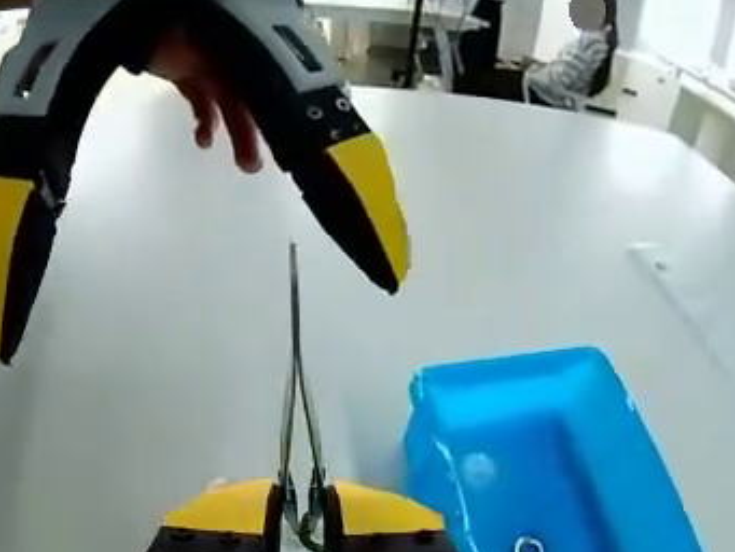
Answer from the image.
What's the camera's distance to the point at <3, 283> (mm)? Reply in plain English. The range from the camera to the point at <3, 283> is 86 mm.
how far away is the point at <313, 78> from the camera in this shot
In mm, please. Reply in plain English. The estimated depth of the point at <313, 78> from the camera is 142 mm.
How far is the point at <636, 44> from where the picture was taken (mm)? Reply in plain English. From where the picture was taken, the point at <636, 44> is about 3418 mm away.
Taking depth into account, what's the distance between the point at <604, 70> and the point at <3, 283> (mm)? Reply in plain English. The point at <604, 70> and the point at <3, 283> are 2220 mm apart.
Find the distance between the point at <350, 369> and the camera. In mm, please. Reply in plain English. The distance between the lens and the point at <350, 369> is 272 mm.
